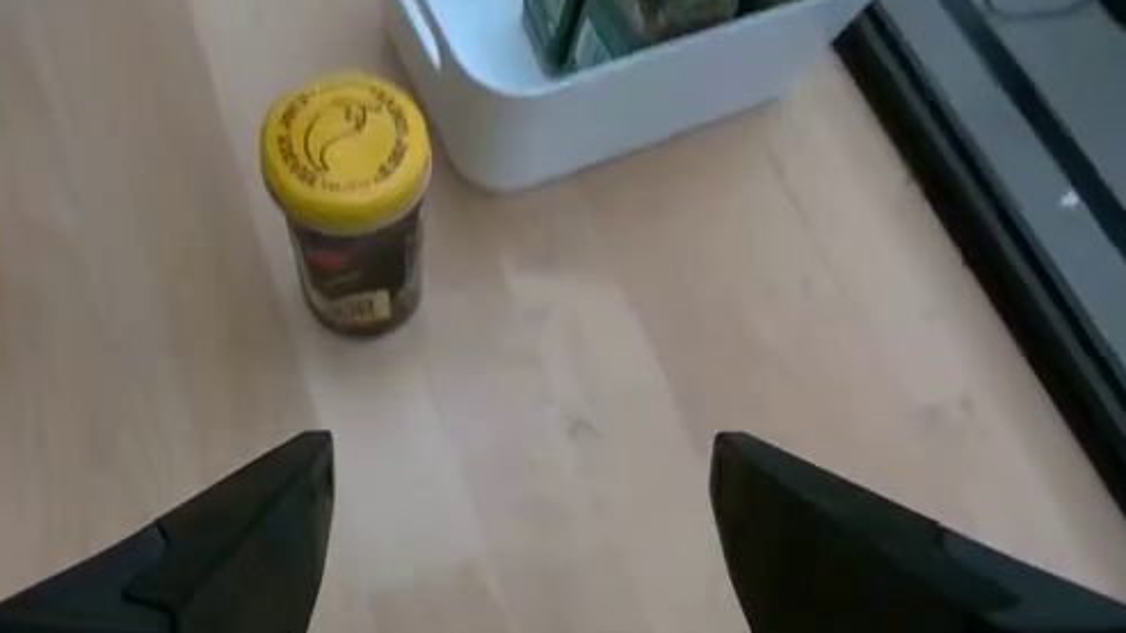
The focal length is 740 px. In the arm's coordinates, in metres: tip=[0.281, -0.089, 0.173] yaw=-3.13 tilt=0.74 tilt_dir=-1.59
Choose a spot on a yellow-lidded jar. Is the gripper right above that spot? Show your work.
Yellow-lidded jar: at (346, 133)
Going straight down, the gripper lands at: (470, 562)
Gap right in the image: about -0.040 m
Gap up in the image: about 0.106 m
Image right, in the arm's axes = (cos(yaw), sin(yaw)) = (cos(-3.13), sin(-3.13)) = (-1.000, -0.012)
Image up, in the arm's axes = (-sin(yaw), cos(yaw)) = (0.012, -1.000)
Move = gap right * image right + gap up * image up = -0.040 * (-1.000, -0.012) + 0.106 * (0.012, -1.000) = (0.041, -0.106) m
New position = tip + move = (0.281, -0.089) + (0.041, -0.106) = (0.322, -0.195) m
Distance to move = sqrt(0.041^2 + (-0.106)^2) = 0.114 m
Lined up (within 0.02 m)? 0.114 >= 0.02, so no
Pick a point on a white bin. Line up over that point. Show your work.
White bin: at (528, 124)
Going straight down, the gripper lands at: (470, 562)
Gap right in the image: about 0.020 m
Gap up in the image: about 0.150 m
Image right, in the arm's axes = (cos(yaw), sin(yaw)) = (cos(-3.13), sin(-3.13)) = (-1.000, -0.012)
Image up, in the arm's axes = (-sin(yaw), cos(yaw)) = (0.012, -1.000)
Move = gap right * image right + gap up * image up = 0.020 * (-1.000, -0.012) + 0.150 * (0.012, -1.000) = (-0.018, -0.150) m
New position = tip + move = (0.281, -0.089) + (-0.018, -0.150) = (0.263, -0.239) m
Distance to move = sqrt((-0.018)^2 + (-0.150)^2) = 0.151 m
Lined up already (within 0.02 m)? 0.151 >= 0.02, so no
